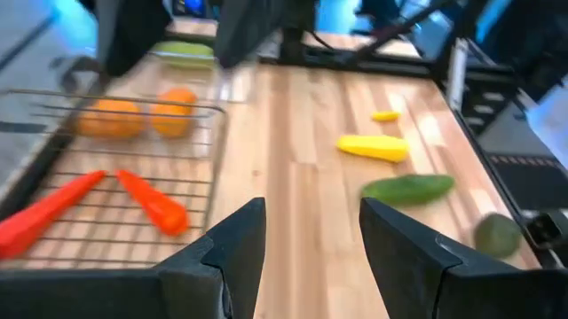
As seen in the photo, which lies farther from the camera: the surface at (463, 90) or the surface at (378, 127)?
The surface at (463, 90)
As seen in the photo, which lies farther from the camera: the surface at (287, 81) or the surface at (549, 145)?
The surface at (549, 145)
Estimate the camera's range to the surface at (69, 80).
Approx. 0.553 m
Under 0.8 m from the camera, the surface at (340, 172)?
Yes
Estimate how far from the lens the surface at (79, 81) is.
Approx. 0.557 m
